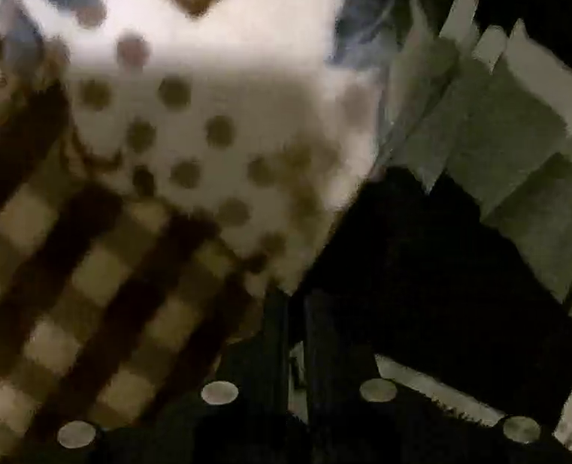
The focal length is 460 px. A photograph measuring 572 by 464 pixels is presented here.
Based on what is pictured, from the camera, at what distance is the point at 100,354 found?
0.142 meters

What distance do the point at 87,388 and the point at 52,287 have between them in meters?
0.037

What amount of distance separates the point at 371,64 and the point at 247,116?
0.059m

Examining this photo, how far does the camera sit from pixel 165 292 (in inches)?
6.00

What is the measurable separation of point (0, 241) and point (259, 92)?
102 mm

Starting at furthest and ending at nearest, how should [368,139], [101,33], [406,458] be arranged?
[368,139], [101,33], [406,458]

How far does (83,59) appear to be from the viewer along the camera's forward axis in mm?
130

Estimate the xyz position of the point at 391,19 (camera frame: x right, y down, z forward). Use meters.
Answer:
(0.045, -0.090, 0.178)

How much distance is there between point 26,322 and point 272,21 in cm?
13.5

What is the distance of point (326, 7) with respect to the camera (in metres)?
0.163

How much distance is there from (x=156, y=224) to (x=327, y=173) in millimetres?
67

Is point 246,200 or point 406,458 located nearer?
point 406,458

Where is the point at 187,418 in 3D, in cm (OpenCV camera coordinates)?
(-1.8, 3.4, 7.7)

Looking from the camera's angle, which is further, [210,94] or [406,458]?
[210,94]

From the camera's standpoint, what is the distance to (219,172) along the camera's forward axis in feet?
0.513

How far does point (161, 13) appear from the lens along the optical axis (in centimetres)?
13.6

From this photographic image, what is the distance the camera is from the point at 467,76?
206mm

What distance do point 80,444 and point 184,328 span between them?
88 millimetres

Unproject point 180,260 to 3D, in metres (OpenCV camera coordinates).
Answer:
(-0.036, 0.010, 0.155)

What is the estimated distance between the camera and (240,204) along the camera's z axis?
0.531 ft

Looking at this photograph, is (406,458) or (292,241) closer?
(406,458)

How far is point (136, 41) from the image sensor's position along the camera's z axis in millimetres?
135

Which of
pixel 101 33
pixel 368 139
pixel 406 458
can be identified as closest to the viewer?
pixel 406 458
